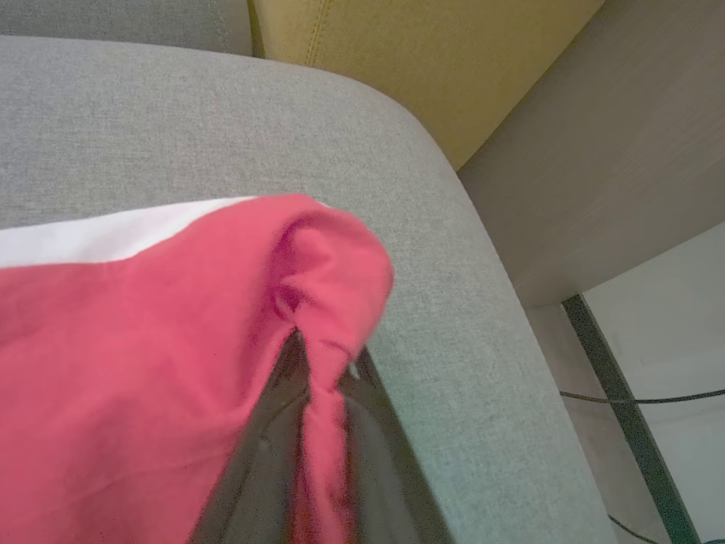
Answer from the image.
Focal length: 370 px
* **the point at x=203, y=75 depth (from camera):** 8.8 inches.
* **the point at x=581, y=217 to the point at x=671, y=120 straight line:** 5.2 inches.
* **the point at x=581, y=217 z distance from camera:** 19.6 inches.
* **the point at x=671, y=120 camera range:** 15.5 inches.
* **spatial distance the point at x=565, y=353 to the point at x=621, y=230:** 15.3 inches.
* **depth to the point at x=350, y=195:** 8.3 inches.
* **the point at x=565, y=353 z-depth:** 31.4 inches.
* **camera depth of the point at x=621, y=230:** 19.4 inches.
